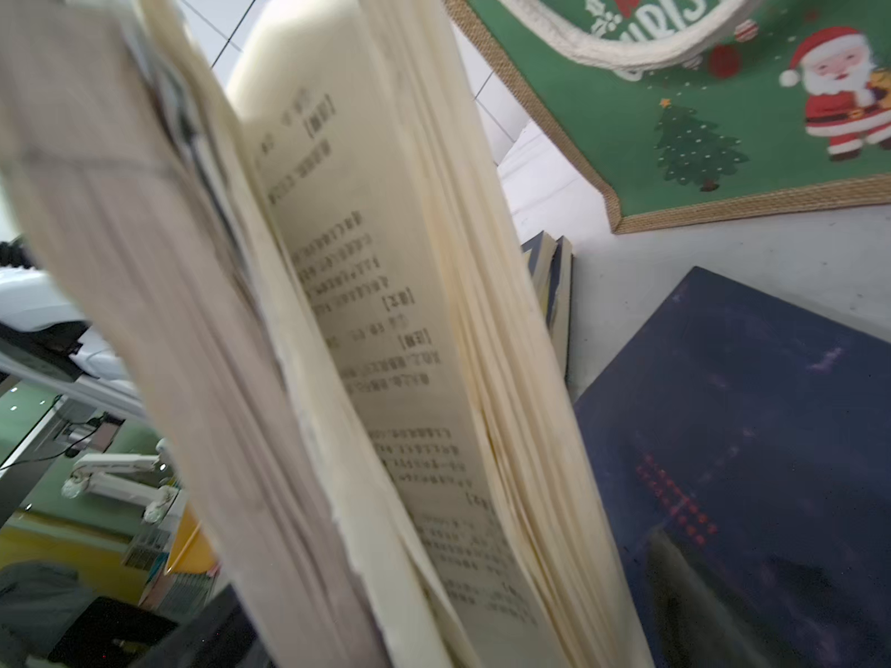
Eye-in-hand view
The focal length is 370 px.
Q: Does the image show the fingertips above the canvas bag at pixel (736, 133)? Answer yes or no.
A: No.
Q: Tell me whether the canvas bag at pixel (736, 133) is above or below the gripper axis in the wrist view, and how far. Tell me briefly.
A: Should be 8.8 cm up.
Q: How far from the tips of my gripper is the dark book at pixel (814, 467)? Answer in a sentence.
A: The gap is 12.6 cm.
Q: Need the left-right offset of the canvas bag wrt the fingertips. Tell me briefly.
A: 14.5 cm right or so.
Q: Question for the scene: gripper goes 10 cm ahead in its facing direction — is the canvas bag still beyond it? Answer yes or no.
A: Yes.
